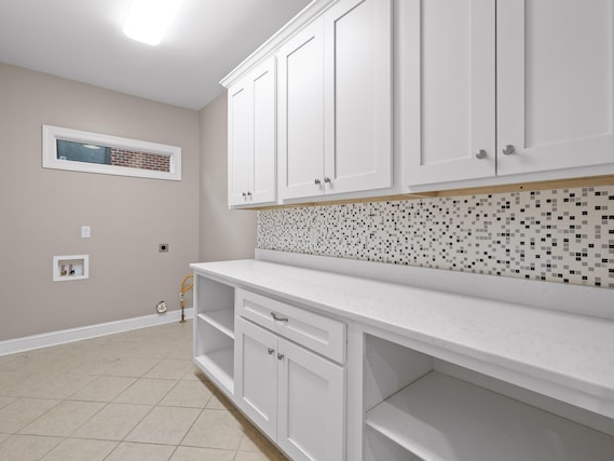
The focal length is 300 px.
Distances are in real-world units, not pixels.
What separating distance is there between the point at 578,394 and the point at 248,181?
2064mm

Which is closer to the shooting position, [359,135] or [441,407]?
[441,407]

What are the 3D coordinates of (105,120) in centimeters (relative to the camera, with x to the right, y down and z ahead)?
(-225, -122, 331)

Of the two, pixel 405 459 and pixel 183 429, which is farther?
pixel 183 429

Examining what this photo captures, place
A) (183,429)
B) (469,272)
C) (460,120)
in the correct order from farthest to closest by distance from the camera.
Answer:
(183,429) > (469,272) > (460,120)

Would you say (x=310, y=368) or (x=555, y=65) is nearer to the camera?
(x=555, y=65)

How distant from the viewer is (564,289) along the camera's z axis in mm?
1093

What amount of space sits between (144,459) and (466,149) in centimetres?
209

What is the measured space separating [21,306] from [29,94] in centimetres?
207

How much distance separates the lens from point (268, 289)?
1.50 metres

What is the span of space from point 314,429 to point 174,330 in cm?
273

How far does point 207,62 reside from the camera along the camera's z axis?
280cm

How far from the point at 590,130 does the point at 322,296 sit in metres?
1.03

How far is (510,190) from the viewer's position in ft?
3.93

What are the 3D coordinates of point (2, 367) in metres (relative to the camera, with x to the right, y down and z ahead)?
(-2.61, 1.17, 2.55)

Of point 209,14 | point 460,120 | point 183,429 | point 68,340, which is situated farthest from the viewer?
point 68,340

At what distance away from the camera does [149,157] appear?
371 cm

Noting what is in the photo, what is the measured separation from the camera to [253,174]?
7.32ft

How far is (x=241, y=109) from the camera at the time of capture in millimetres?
2340

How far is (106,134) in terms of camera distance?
3.32 m

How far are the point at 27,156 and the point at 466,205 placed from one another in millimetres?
3844

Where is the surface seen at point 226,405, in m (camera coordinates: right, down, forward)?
(-0.55, 1.18, 2.02)

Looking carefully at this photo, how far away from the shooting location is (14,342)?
2.84m
